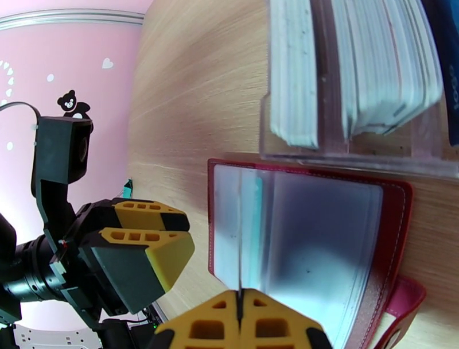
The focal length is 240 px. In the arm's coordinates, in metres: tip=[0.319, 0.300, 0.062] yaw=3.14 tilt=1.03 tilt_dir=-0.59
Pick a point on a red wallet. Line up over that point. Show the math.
Red wallet: at (388, 292)
Spot straight below the gripper: (311, 273)
Gap right in the picture ≈ 0.045 m
Gap up in the picture ≈ -0.002 m
Picture right, in the arm's axes = (cos(yaw), sin(yaw)) = (cos(3.14), sin(3.14)) = (-1.000, 0.002)
Picture up, in the arm's axes = (-sin(yaw), cos(yaw)) = (-0.002, -1.000)
Move = gap right × picture right + gap up × picture up = 0.045 × (-1.000, 0.002) + (-0.002) × (-0.002, -1.000) = (-0.045, 0.002) m
Target = tip + move = (0.319, 0.300) + (-0.045, 0.002) = (0.274, 0.302) m
Distance to move = √((-0.045)² + 0.002²) = 0.045 m
Lined up before the move (within 0.02 m)? 0.045 ≥ 0.02, so no
